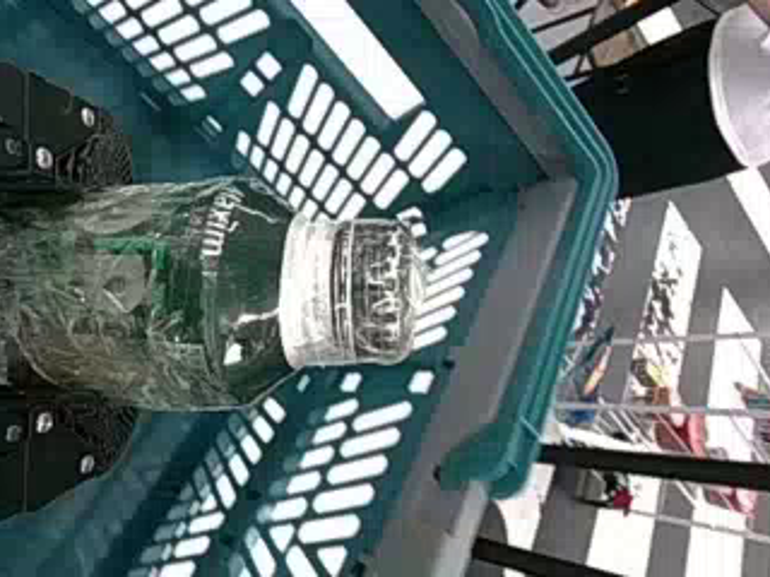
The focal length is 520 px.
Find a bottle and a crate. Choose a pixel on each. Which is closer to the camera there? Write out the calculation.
Bottle: pixel (160, 294), depth ≈ 14.0 cm
Crate: pixel (338, 482), depth ≈ 23.2 cm
Depths: 14.0 < 23.2
Closer: bottle
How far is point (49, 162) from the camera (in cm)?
14.8
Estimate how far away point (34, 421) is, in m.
0.139
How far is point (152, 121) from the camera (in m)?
0.386
